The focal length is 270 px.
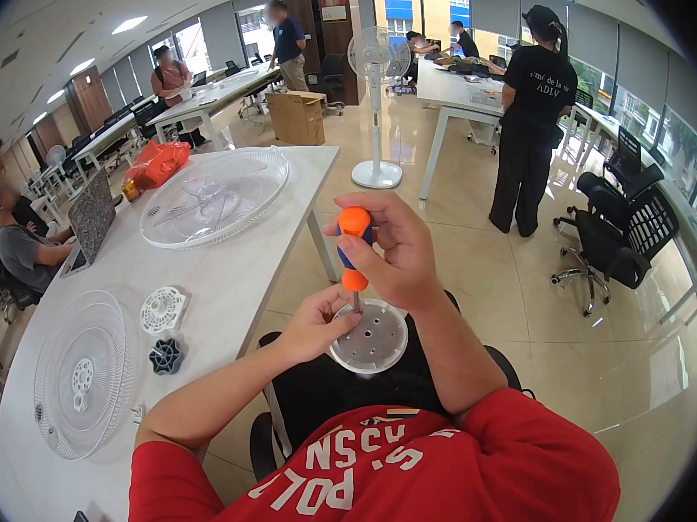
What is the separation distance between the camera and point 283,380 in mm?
558

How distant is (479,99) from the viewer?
4.871ft

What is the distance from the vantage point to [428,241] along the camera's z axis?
234mm

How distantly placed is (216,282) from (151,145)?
3.424ft

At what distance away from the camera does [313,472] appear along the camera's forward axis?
24.6 centimetres

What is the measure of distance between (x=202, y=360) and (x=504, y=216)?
6.251ft

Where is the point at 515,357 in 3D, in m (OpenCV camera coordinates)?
(0.862, 0.487, 1.109)

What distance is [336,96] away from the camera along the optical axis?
3.73 m

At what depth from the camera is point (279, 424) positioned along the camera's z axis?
19.57 inches

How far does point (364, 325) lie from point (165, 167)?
1.01 meters

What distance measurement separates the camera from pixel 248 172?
75.7 centimetres

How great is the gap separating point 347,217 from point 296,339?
7.50 inches

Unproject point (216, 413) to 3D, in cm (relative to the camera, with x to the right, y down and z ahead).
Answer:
(-16.9, 20.1, 27.7)

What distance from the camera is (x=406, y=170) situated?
82.46 inches

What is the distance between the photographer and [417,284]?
24.1 cm

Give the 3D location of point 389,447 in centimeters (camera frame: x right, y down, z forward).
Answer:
(5.5, 22.9, 27.0)

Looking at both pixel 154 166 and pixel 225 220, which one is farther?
pixel 154 166

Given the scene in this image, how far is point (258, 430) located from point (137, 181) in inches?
41.00

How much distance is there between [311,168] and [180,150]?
2.070 ft
